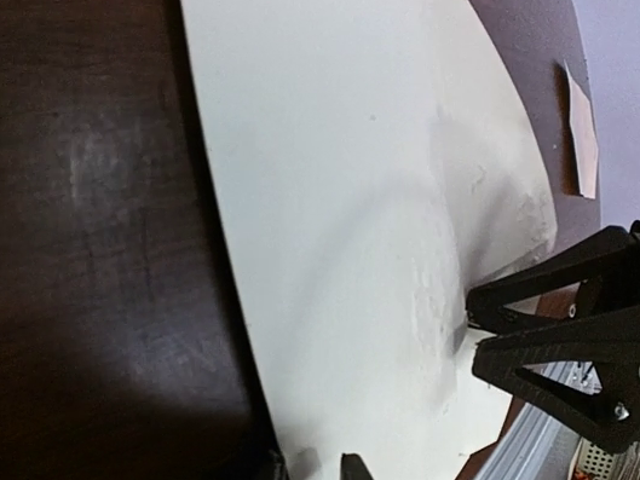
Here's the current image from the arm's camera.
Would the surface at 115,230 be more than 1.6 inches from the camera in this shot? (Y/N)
Y
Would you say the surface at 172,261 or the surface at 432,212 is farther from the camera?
The surface at 432,212 sits farther back.
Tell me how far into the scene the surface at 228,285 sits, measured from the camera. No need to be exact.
Around 3 inches.
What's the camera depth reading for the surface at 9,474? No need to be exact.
It's 2 inches away.
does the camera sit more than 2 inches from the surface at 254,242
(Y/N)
Y
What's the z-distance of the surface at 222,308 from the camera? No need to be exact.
Approximately 3 inches.
